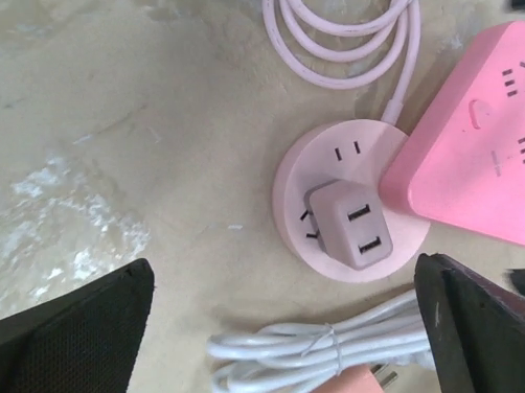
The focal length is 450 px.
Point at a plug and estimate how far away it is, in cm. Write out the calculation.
Pixel: (344, 202)
Edges: (336, 180), (365, 268)
Apparent span = √((365 − 336)² + (268 − 180)²) = 93 px
Actual span ≈ 5.1 cm
Distance = focal length × actual span ÷ apparent span = 450 × 5.1 ÷ 93 = 24.7 cm
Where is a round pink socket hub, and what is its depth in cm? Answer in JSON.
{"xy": [347, 149], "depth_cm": 26.5}
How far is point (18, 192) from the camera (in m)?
0.241
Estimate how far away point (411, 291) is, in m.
0.315
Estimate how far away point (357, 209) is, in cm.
22.4
